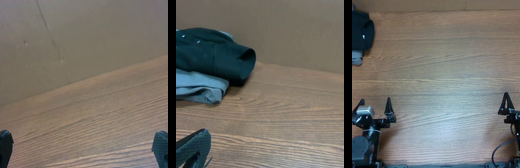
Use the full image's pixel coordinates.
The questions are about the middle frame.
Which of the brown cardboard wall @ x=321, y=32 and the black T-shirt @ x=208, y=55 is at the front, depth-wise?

The black T-shirt.

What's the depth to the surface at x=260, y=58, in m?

0.612 m.

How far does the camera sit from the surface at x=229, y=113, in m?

0.354 m.

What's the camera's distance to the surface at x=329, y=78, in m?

0.546 m.

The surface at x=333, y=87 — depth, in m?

0.488 m.

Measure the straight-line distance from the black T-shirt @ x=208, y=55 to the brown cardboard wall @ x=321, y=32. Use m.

0.386 m.

